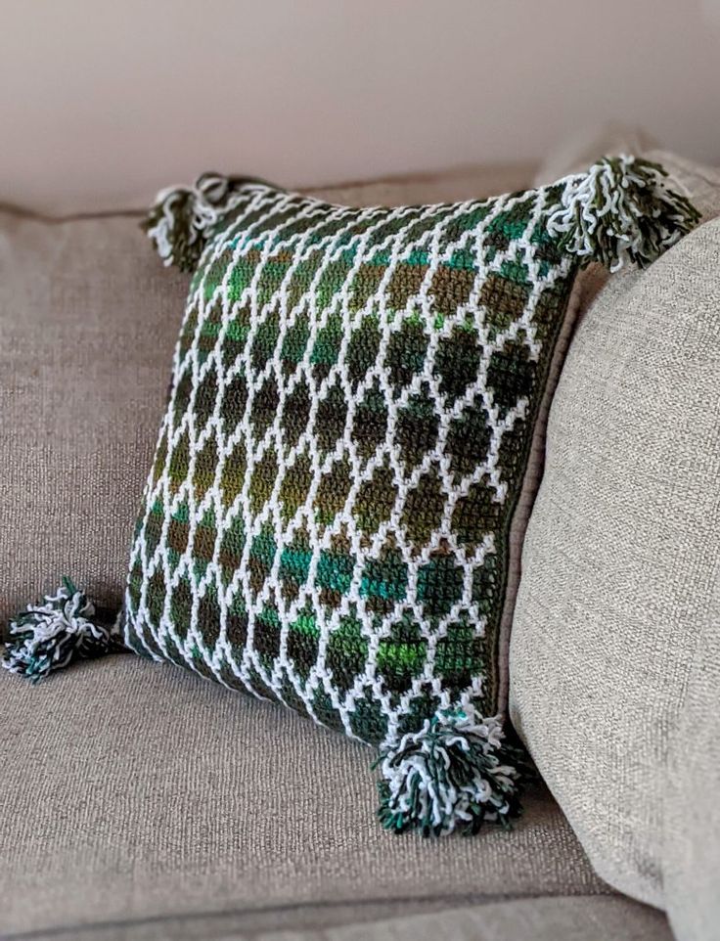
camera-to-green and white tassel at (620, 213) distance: 123 cm
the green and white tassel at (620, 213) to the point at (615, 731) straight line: 42 cm
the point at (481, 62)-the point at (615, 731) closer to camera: The point at (615, 731)
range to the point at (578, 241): 124 cm
